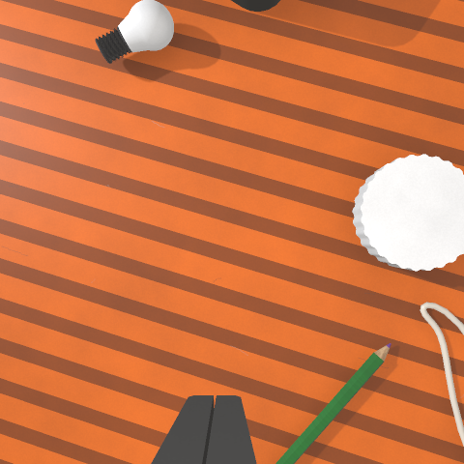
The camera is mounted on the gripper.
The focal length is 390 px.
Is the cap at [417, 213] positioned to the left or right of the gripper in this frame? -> From what I can see, right.
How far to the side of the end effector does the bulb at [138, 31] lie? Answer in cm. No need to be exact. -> About 5 cm to the left, I think.
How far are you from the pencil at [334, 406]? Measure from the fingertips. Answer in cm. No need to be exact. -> That's about 12 cm.
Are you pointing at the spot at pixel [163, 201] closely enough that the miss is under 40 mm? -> nope
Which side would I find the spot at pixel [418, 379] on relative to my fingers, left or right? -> My answer: right.
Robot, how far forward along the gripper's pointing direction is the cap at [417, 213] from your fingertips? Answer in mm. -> Approximately 96 mm.
